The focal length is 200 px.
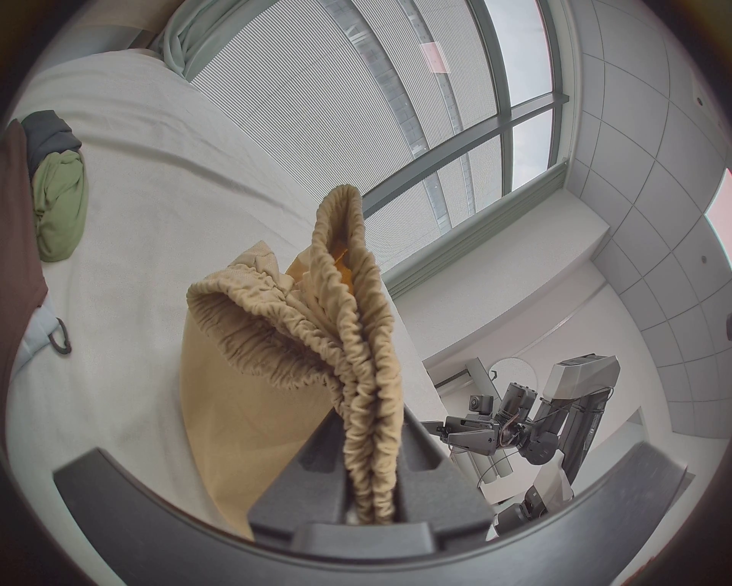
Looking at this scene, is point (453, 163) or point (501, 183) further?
point (501, 183)

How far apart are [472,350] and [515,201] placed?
1804 mm

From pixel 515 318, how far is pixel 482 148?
1993 mm

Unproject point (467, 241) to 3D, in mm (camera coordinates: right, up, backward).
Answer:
(1056, 547, -1886)

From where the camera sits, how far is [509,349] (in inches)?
82.67

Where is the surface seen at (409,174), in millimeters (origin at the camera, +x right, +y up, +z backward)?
(316, 868, -1286)

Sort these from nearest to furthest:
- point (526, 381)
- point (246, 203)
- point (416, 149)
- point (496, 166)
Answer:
point (246, 203), point (416, 149), point (496, 166), point (526, 381)

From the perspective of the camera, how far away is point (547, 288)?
179.7 centimetres

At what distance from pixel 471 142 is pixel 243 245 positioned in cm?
163.6

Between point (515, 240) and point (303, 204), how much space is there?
2.208 metres

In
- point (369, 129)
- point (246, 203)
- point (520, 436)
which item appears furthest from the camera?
point (369, 129)

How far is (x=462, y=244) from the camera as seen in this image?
1.901 metres

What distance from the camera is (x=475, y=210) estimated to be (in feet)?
5.956

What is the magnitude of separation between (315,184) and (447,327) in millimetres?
1807

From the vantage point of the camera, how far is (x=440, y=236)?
194.5 centimetres

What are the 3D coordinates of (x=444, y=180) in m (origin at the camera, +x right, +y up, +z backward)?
(0.643, 0.924, -1.411)

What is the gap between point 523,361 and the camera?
6.624 ft

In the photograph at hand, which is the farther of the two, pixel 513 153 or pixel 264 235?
pixel 513 153

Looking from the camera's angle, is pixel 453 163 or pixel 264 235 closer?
pixel 264 235

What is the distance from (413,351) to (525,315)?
2.006 m

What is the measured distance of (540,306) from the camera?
2.022m

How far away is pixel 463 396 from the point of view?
220.5cm

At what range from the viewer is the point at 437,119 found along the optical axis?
1045mm
